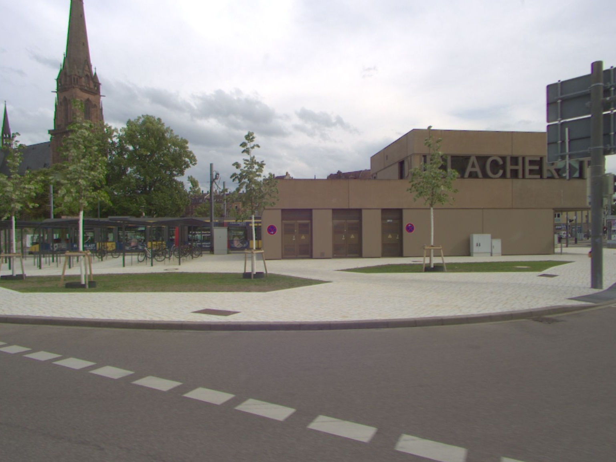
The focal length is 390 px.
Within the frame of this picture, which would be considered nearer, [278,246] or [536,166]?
[278,246]

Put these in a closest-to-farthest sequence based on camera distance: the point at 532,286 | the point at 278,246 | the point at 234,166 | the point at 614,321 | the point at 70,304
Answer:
the point at 614,321
the point at 70,304
the point at 532,286
the point at 234,166
the point at 278,246

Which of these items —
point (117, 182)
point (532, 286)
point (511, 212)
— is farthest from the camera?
point (117, 182)

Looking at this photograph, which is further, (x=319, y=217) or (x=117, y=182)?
(x=117, y=182)

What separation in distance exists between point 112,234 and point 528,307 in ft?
110

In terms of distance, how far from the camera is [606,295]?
10.3 m

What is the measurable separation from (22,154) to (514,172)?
26670mm

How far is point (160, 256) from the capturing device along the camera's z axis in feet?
81.5

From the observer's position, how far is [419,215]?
2403 centimetres

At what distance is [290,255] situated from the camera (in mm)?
23373

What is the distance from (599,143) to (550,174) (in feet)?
53.0

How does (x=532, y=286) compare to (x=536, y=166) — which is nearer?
(x=532, y=286)

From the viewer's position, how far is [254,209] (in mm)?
16140

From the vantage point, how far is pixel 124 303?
8.73 metres

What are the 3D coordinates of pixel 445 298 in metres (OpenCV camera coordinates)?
(3.26, 1.54, 9.38)

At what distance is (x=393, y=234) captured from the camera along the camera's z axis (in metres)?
24.2

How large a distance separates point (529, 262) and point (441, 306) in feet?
51.7

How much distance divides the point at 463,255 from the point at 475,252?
714 mm

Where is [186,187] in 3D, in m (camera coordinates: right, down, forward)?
(-21.35, -7.25, 68.84)

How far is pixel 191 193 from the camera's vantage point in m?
69.0

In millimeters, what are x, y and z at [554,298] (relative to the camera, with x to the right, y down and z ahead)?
(5914, 1558, 9548)

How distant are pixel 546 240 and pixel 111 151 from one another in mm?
68452

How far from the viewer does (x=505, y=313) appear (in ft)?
24.7
